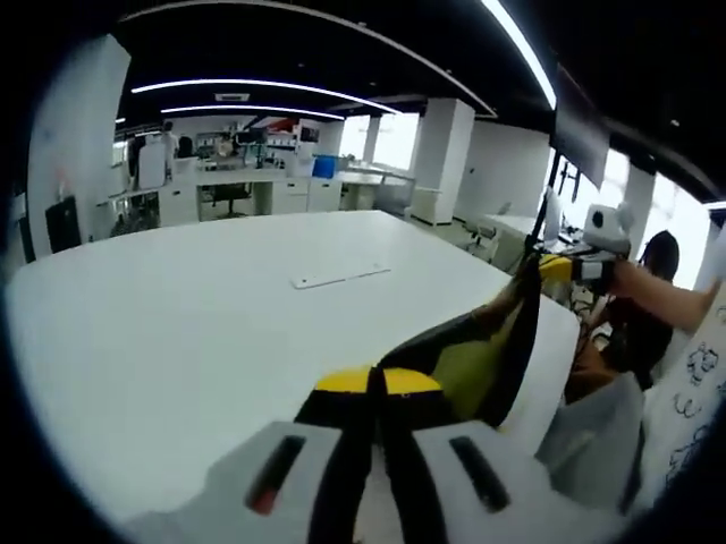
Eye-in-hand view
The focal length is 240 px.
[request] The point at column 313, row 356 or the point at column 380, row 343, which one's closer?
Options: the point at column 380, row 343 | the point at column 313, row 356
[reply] the point at column 313, row 356
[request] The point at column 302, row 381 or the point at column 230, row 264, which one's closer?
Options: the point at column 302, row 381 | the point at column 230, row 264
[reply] the point at column 302, row 381
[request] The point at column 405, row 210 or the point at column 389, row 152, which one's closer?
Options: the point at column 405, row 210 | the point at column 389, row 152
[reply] the point at column 405, row 210
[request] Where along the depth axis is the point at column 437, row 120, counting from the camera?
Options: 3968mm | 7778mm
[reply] 3968mm
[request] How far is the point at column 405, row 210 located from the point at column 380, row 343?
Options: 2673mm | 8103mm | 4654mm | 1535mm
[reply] 2673mm
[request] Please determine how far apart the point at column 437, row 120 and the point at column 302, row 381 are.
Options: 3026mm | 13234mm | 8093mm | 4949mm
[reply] 4949mm
